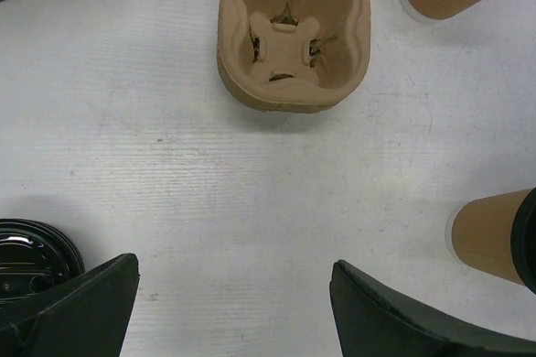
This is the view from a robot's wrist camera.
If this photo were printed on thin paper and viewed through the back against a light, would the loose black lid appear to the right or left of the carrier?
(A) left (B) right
(B) right
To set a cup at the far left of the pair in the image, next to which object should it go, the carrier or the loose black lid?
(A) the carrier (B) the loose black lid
(B) the loose black lid
